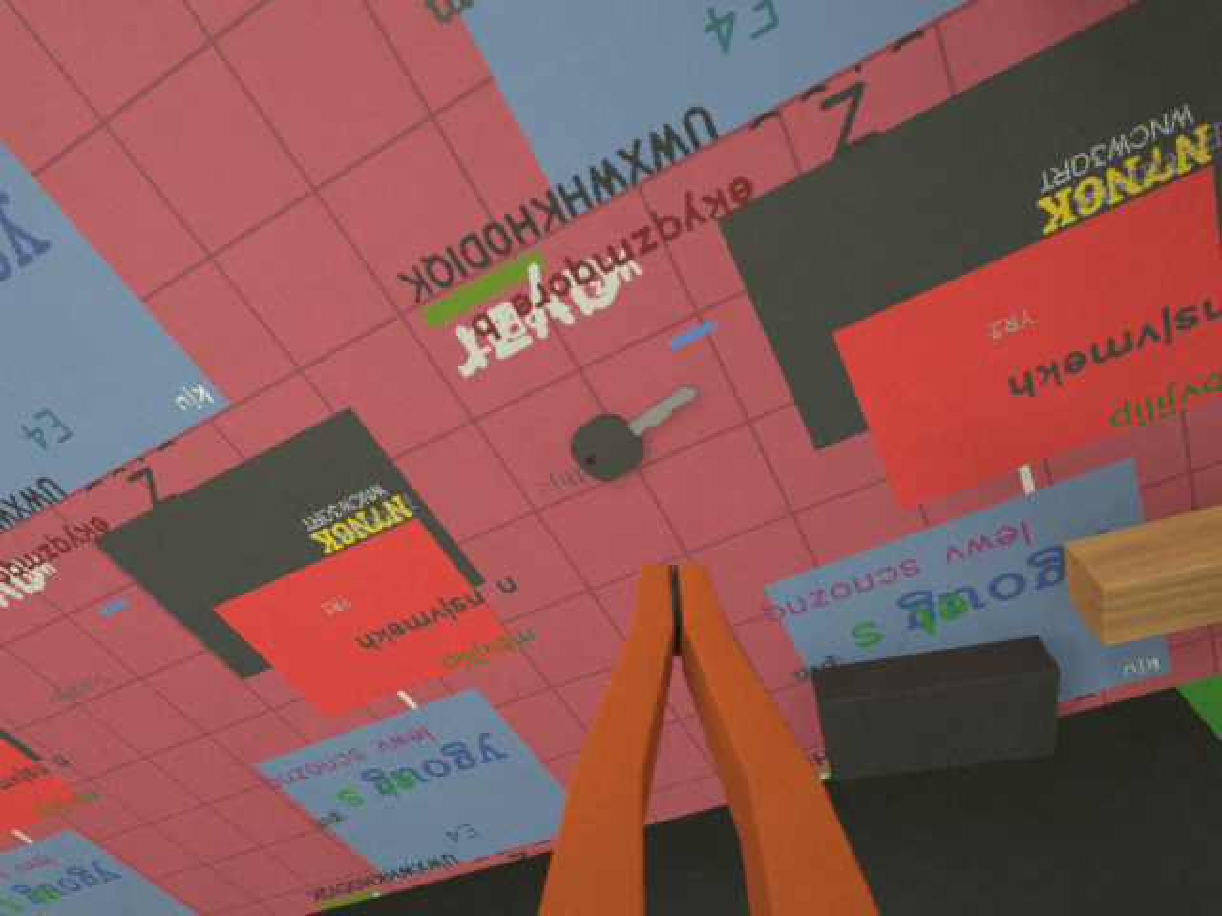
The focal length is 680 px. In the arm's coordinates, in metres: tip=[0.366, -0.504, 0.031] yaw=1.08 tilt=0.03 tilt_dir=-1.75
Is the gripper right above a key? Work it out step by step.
Key: pixel (619, 437)
Going straight down, the gripper lands at: (664, 414)
Error right in the picture ≈ -0.016 m
Error up in the picture ≈ -0.010 m
Picture right, in the arm's axes = (cos(yaw), sin(yaw)) = (cos(1.08), sin(1.08)) = (0.471, 0.882)
Picture up, in the arm's axes = (-sin(yaw), cos(yaw)) = (-0.882, 0.471)
Move = error right · picture right + error up · picture up = -0.016 · (0.471, 0.882) + (-0.010) · (-0.882, 0.471) = (0.001, -0.019) m
Target = tip + move = (0.366, -0.504) + (0.001, -0.019) = (0.367, -0.523) m
Length of the move = √(0.001² + (-0.019)²) = 0.019 m
Lined up (within 0.02 m)? 0.019 < 0.02, so yes
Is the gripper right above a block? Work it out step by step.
Block: pixel (1148, 577)
Going straight down, the gripper lands at: (664, 414)
Error right in the picture ≈ 0.171 m
Error up in the picture ≈ -0.053 m
Picture right, in the arm's axes = (cos(yaw), sin(yaw)) = (cos(1.08), sin(1.08)) = (0.471, 0.882)
Picture up, in the arm's axes = (-sin(yaw), cos(yaw)) = (-0.882, 0.471)
Move = error right · picture right + error up · picture up = 0.171 · (0.471, 0.882) + (-0.053) · (-0.882, 0.471) = (0.127, 0.126) m
Target = tip + move = (0.366, -0.504) + (0.127, 0.126) = (0.493, -0.378) m
Length of the move = √(0.127² + 0.126²) = 0.179 m
Lined up (within 0.02 m)? 0.179 ≥ 0.02, so no
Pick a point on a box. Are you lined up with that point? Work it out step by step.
Box: pixel (938, 708)
Going straight down, the gripper lands at: (664, 414)
Error right in the picture ≈ 0.118 m
Error up in the picture ≈ -0.131 m
Picture right, in the arm's axes = (cos(yaw), sin(yaw)) = (cos(1.08), sin(1.08)) = (0.471, 0.882)
Picture up, in the arm's axes = (-sin(yaw), cos(yaw)) = (-0.882, 0.471)
Move = error right · picture right + error up · picture up = 0.118 · (0.471, 0.882) + (-0.131) · (-0.882, 0.471) = (0.171, 0.042) m
Target = tip + move = (0.366, -0.504) + (0.171, 0.042) = (0.537, -0.462) m
Length of the move = √(0.171² + 0.042²) = 0.176 m
Lined up (within 0.02 m)? 0.176 ≥ 0.02, so no
